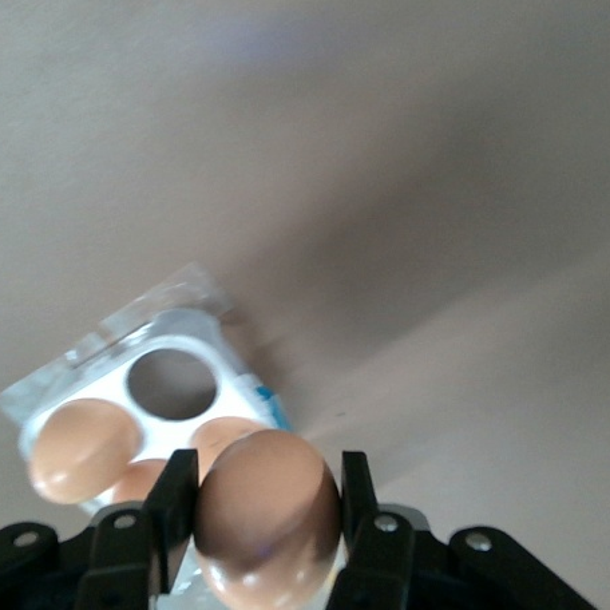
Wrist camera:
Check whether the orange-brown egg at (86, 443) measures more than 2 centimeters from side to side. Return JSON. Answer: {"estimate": true}
